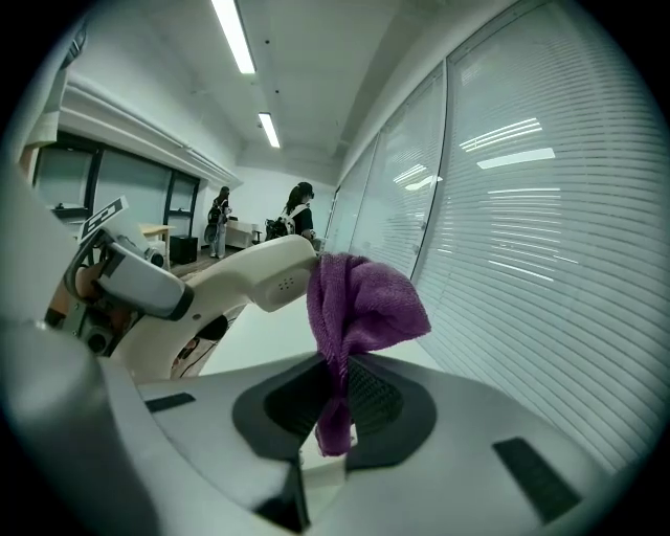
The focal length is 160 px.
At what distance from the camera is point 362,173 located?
1790 mm

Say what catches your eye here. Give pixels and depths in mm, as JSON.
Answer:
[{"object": "purple cloth", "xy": [361, 310], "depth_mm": 100}, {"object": "handset", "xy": [251, 277], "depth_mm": 97}]

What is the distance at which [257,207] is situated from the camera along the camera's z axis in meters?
3.767

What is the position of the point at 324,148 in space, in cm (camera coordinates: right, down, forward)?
(-32.2, -318.3, 355.2)

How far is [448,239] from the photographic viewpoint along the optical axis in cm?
50.0

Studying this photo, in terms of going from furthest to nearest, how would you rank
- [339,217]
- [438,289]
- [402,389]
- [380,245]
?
[339,217] → [380,245] → [438,289] → [402,389]

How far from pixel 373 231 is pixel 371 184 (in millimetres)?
600

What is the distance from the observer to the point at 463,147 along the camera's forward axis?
0.429 m

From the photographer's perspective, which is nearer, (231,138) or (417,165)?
(417,165)

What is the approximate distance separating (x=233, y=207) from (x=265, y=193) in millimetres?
954

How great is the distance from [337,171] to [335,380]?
184.65 inches

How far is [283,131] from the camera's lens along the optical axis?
2.995 metres

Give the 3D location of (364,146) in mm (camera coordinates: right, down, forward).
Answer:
(400, -1728, 1870)

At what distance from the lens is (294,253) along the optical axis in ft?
0.363

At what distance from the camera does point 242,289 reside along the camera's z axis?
10.1 centimetres

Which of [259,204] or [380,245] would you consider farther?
[259,204]

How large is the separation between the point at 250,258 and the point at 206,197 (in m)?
4.428

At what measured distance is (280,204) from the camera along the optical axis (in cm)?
385.1
